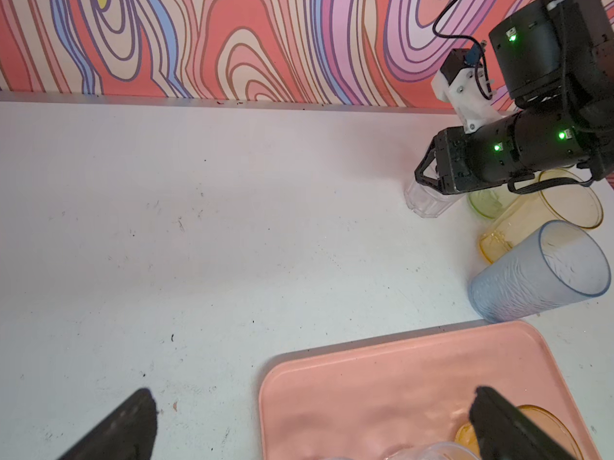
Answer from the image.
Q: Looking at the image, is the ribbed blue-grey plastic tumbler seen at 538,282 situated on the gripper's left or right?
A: That's right.
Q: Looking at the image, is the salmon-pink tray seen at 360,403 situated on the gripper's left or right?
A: That's right.
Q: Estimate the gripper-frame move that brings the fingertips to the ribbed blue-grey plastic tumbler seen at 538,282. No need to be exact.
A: Go 10 inches right, 5 inches down and 9 inches forward.
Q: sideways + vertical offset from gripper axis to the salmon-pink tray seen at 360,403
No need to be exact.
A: Aligning the claw with the salmon-pink tray seen at 360,403 in the tool frame takes 2 inches right and 9 inches down.
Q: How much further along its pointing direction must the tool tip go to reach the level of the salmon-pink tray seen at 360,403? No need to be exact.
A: About 7 inches, forward only.
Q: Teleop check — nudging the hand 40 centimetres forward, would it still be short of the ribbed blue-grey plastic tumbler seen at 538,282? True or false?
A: False.
